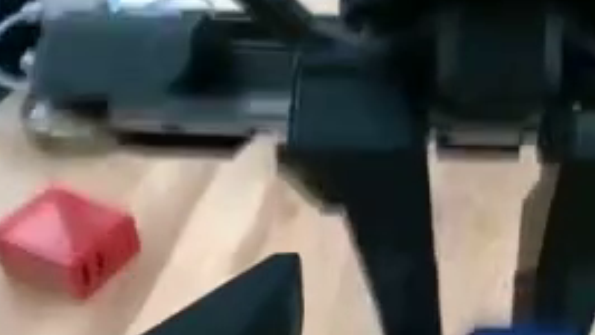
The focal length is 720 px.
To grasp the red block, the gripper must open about 6 cm.
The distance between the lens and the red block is 35 cm.
